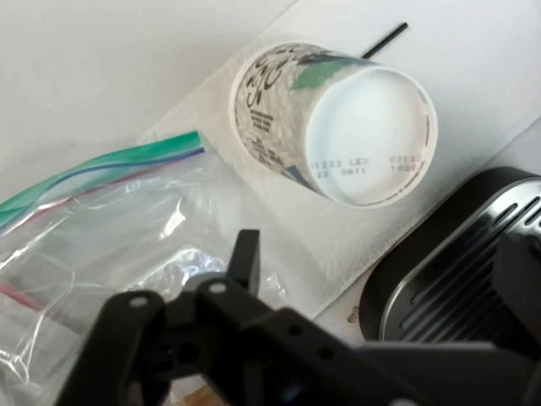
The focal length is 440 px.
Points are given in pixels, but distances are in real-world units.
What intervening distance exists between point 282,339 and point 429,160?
0.418 feet

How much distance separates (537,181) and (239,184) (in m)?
0.22

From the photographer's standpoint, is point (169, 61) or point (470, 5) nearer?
point (169, 61)

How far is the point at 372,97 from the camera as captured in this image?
175 mm

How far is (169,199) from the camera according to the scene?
0.940 feet

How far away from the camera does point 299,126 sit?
177 millimetres

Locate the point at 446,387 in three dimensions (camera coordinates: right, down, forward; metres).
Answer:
(0.034, 0.035, 0.083)

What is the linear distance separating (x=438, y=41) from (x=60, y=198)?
268 mm

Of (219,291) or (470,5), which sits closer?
(219,291)

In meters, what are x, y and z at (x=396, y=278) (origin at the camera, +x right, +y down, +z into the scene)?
(0.095, 0.057, 0.325)

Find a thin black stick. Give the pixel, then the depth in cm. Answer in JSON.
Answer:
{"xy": [385, 41], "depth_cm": 29.6}

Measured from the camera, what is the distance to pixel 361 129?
0.18 m

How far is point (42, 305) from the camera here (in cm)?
28.4

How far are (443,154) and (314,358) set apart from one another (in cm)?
28.8

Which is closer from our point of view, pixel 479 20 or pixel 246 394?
pixel 246 394

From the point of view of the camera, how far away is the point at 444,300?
0.33 metres

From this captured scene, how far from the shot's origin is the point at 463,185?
345 mm

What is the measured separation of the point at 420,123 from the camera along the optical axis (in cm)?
18.2

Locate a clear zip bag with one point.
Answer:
(105, 224)
